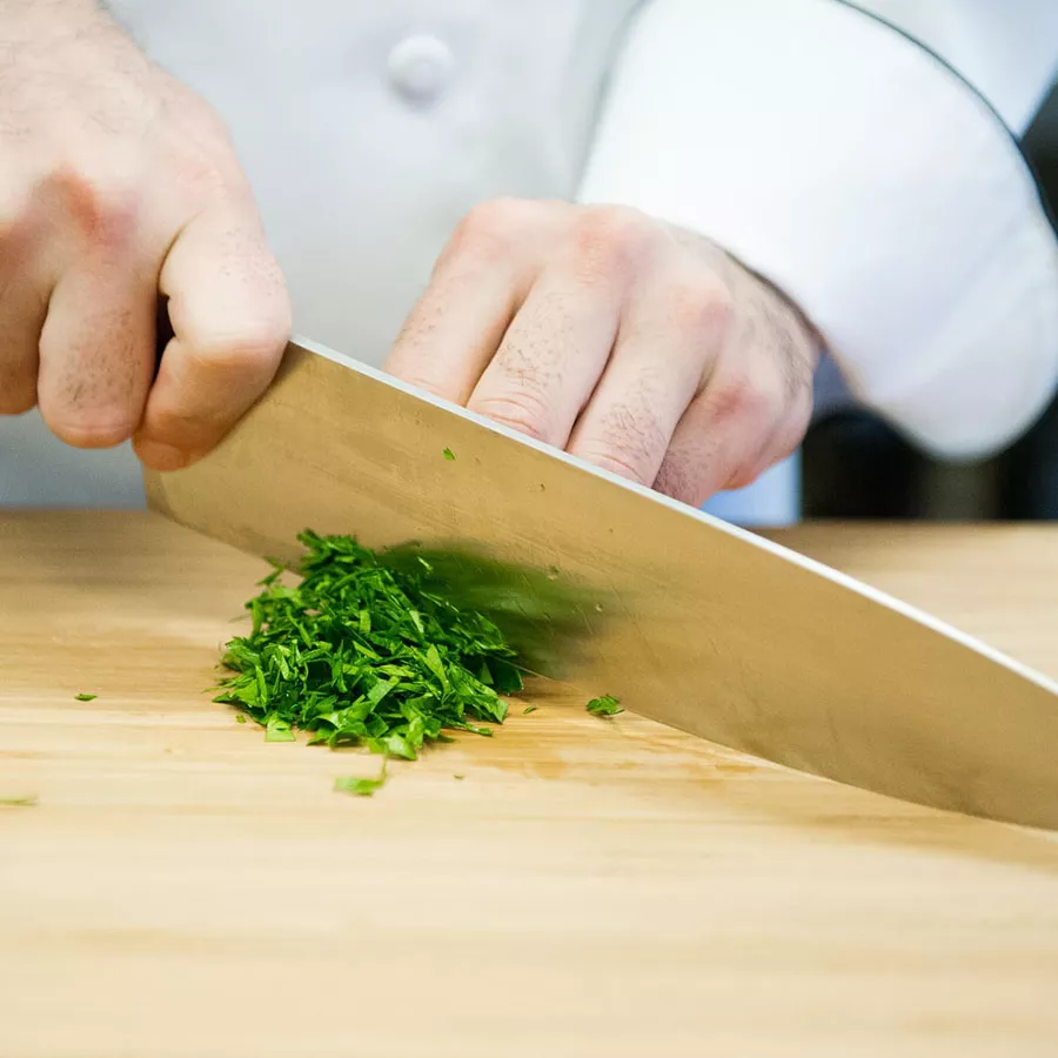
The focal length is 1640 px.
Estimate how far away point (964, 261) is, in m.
0.389
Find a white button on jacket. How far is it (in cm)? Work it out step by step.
Pixel: (421, 67)
Edge pixels: (402, 94), (440, 40)
Apparent span = √((440 - 402)² + (94 - 40)²) = 66 px
Real span ≈ 1.5 cm
Depth = focal length · real span / apparent span = 1640 · 1.5 / 66 = 37.3 cm
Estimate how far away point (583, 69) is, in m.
0.400
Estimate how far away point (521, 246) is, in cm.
29.6
